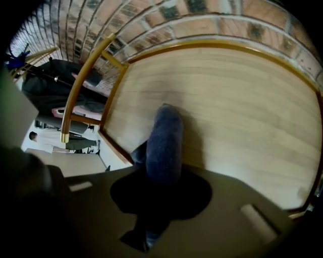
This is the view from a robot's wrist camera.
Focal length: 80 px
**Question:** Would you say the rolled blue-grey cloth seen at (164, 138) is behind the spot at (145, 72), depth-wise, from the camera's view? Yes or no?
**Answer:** No

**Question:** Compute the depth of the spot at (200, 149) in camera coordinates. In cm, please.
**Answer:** Roughly 9.4 cm

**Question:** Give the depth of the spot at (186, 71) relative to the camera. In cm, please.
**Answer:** Roughly 12.3 cm

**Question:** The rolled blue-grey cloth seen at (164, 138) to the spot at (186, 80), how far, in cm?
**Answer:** Roughly 11.5 cm

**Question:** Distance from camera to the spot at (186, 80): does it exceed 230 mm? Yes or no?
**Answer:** No

